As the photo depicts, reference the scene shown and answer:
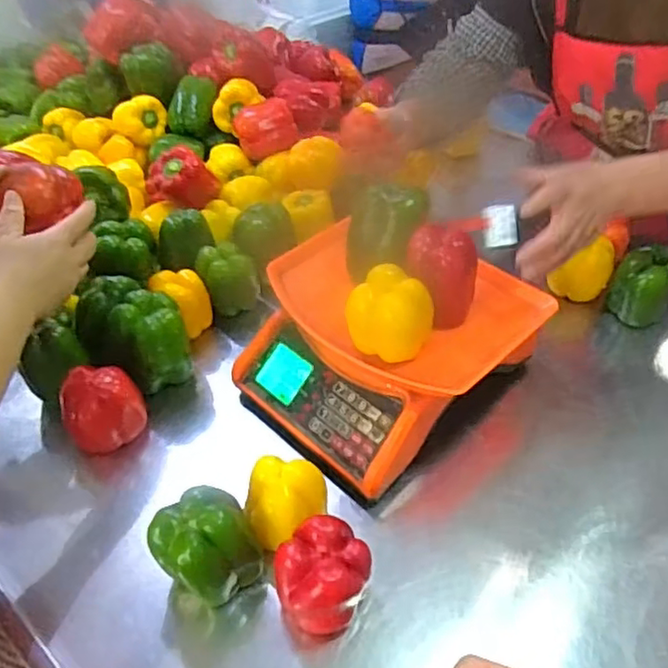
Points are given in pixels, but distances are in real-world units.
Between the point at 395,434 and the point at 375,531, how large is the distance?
10.0cm

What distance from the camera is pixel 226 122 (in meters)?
1.141

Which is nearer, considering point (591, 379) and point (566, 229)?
point (566, 229)

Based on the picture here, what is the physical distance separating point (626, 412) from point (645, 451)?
0.054 metres

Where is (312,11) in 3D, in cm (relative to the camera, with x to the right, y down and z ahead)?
(-5.7, -85.7, 170.6)

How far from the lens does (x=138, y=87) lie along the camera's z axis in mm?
1154

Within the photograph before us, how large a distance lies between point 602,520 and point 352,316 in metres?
0.333

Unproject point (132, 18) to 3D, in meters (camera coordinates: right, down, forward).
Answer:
(-0.363, -0.567, 1.155)

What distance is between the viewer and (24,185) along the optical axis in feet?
2.169

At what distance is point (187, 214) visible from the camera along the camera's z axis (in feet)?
2.900

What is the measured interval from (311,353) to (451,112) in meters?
0.502

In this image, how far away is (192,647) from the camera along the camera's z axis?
0.587m

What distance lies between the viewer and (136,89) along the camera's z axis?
3.800ft

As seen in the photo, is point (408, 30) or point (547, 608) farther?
point (408, 30)

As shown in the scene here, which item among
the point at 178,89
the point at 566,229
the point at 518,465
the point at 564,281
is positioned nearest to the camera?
the point at 566,229

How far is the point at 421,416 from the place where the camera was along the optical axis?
0.672 metres

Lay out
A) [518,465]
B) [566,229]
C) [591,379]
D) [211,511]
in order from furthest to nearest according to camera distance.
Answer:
[591,379]
[518,465]
[566,229]
[211,511]

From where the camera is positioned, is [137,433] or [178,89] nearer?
[137,433]

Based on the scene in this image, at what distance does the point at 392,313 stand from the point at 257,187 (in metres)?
0.498

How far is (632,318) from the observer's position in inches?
33.98

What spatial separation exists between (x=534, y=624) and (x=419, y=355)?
27.2 cm

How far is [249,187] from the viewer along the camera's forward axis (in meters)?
1.034

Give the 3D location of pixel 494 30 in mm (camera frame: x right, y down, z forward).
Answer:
(243, -459, 973)
